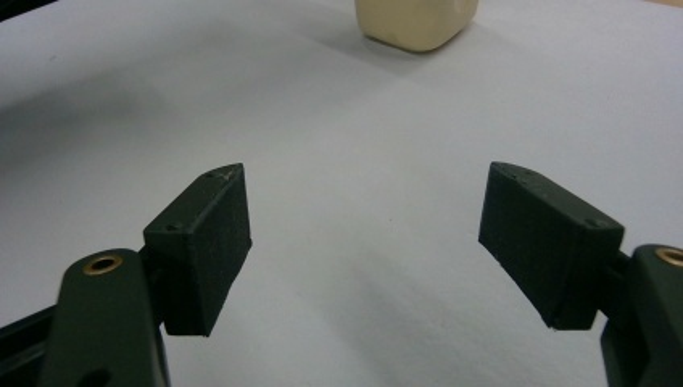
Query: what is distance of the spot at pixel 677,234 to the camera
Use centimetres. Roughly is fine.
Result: 16 centimetres from the camera.
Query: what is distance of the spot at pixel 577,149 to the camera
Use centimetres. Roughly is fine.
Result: 20 centimetres from the camera.
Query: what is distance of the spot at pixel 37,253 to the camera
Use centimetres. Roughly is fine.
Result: 20 centimetres from the camera.
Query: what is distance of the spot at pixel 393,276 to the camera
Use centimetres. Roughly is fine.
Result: 17 centimetres from the camera.
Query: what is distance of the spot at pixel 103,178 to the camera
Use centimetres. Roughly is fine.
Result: 23 centimetres from the camera.
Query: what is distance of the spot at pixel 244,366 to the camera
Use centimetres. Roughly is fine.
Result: 15 centimetres from the camera.
